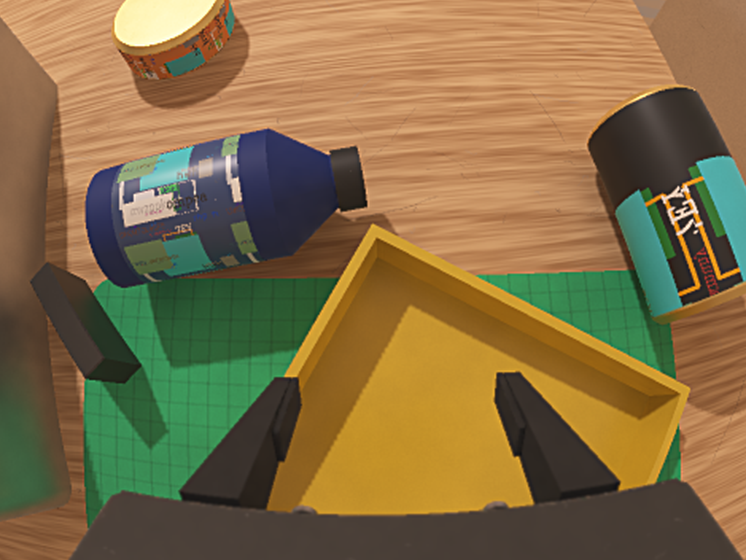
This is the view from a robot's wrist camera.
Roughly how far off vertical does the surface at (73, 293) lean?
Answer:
1°
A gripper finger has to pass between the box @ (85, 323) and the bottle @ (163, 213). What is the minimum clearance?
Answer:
24 mm
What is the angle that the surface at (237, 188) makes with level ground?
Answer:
18°
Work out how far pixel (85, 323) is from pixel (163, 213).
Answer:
71 mm
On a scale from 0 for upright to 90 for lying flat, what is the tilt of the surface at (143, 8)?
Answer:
90°
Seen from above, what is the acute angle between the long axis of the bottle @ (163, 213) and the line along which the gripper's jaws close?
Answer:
11°
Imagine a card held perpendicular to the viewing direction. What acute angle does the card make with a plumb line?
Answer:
76°
